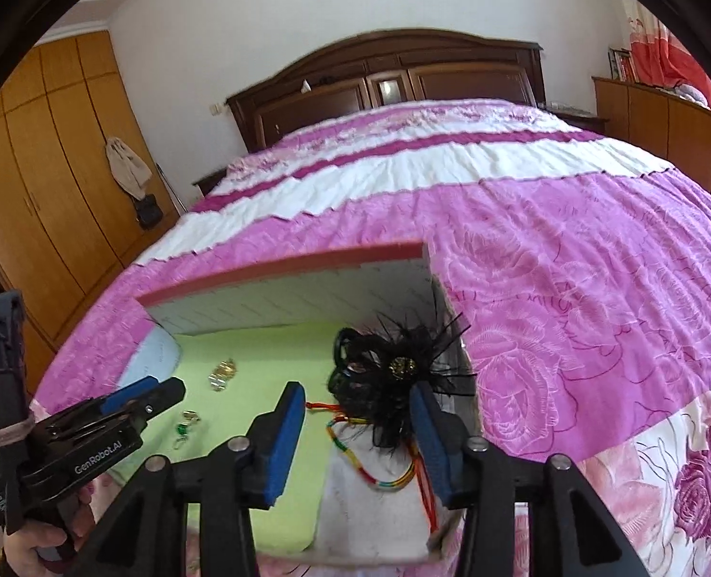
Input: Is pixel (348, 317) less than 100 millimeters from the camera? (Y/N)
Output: N
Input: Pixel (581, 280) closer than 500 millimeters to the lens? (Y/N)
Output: Y
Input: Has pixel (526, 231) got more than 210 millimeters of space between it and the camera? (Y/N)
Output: Y
